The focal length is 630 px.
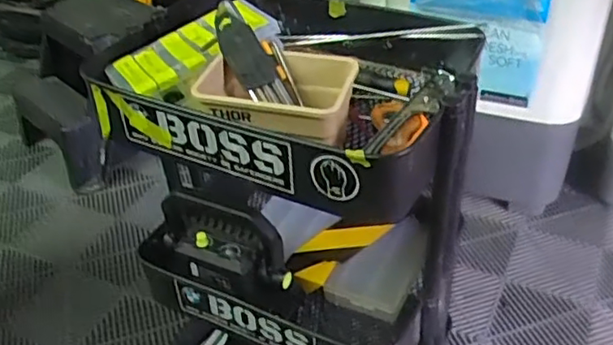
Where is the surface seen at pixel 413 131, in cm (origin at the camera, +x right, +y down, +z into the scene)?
(12.3, -4.7, 72.1)

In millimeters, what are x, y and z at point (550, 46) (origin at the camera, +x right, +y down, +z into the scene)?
(524, -270, 1336)

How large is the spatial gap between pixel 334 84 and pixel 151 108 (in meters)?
0.202

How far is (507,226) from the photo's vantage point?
161.4cm

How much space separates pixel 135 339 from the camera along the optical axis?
137.6 cm

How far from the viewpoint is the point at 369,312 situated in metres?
0.884

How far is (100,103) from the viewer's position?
28.52 inches

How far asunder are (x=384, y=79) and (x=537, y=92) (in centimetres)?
72.8

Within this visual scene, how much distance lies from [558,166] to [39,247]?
1.430 meters

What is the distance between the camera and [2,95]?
2.219 meters

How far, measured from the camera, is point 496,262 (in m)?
1.500

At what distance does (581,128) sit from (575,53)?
0.338m

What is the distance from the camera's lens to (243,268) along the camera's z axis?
838 millimetres

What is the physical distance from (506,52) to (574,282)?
0.551 meters

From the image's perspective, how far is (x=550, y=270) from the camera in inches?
57.89

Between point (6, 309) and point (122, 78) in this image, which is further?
point (6, 309)

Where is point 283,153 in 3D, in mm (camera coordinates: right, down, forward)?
(-22, -18, 616)

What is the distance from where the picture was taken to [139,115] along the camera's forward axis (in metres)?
0.702

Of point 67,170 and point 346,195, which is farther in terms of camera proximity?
point 67,170

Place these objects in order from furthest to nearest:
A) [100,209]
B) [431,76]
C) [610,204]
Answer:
[100,209] > [610,204] > [431,76]

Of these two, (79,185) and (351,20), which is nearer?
(351,20)

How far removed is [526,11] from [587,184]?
1.935 ft

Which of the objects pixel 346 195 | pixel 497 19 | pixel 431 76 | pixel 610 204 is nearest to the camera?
pixel 346 195
